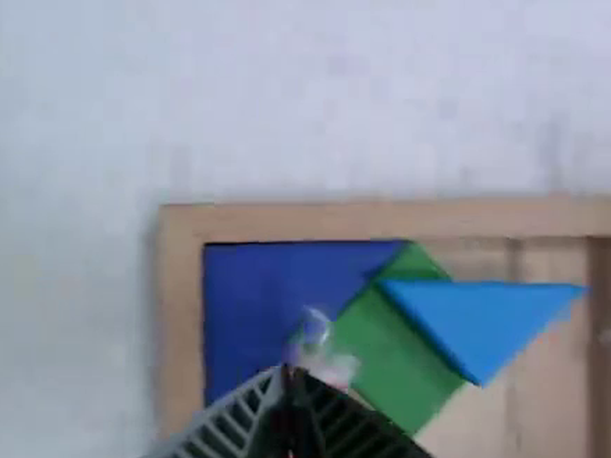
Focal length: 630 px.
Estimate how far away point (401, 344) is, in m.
0.15
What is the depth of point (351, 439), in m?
0.10
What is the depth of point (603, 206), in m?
0.16
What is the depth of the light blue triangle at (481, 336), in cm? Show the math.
Actual size ~ 2.4 cm
Opposite edges: (481, 385), (483, 282)
Apparent size = sqrt((483 - 481)**2 + (385 - 282)**2) = 103 px
Depth = focal length * actual size / apparent size = 630 * 2.4 / 103 = 14.7 cm
